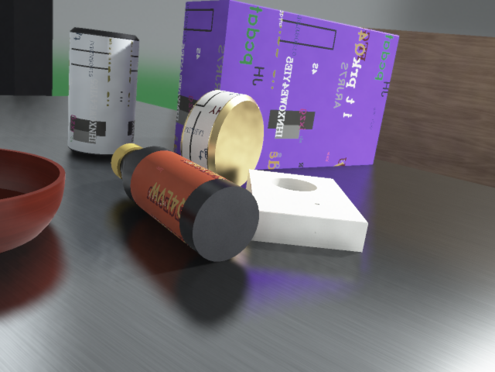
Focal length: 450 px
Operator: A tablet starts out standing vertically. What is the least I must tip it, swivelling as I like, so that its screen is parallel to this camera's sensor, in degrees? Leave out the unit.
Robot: 16
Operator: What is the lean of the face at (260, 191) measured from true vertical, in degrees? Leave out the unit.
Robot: 90
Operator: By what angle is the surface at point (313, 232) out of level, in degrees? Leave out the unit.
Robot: 90
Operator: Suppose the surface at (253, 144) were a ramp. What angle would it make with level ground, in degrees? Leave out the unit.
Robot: 90
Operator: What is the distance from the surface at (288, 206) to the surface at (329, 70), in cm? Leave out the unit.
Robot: 25.1
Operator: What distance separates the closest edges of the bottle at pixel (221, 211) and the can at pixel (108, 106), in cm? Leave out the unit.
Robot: 9.5
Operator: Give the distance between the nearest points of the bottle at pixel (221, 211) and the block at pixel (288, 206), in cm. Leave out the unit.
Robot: 1.2
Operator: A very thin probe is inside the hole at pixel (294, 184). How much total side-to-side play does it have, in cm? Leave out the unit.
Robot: 3.8
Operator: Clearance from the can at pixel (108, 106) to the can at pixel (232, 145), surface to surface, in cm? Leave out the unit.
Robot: 10.5
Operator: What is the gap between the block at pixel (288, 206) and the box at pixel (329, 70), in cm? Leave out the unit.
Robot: 6.6
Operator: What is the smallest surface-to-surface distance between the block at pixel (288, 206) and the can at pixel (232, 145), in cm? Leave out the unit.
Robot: 0.5
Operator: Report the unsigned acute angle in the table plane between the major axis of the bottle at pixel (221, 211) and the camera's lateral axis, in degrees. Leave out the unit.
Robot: 54
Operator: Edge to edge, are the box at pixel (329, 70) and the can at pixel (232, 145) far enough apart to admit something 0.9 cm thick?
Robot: yes
